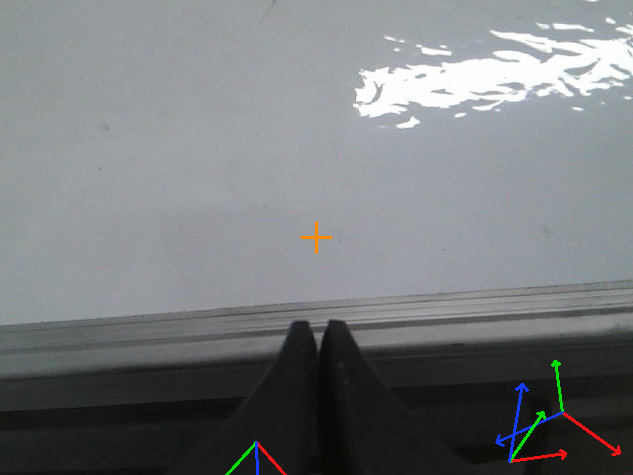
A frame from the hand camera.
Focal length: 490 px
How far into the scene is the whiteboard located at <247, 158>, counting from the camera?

19.9 cm.

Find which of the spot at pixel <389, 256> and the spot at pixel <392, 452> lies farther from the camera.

The spot at pixel <389, 256>.

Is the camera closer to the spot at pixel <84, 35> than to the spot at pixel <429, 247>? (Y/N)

N.

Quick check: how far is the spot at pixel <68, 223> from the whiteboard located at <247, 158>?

7.5 cm.

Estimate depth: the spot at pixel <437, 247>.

18.6 cm.

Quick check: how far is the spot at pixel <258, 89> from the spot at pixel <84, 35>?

8.3 cm.

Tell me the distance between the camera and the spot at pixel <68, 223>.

19.6 cm.

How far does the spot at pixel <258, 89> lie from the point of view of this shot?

20.6 cm.

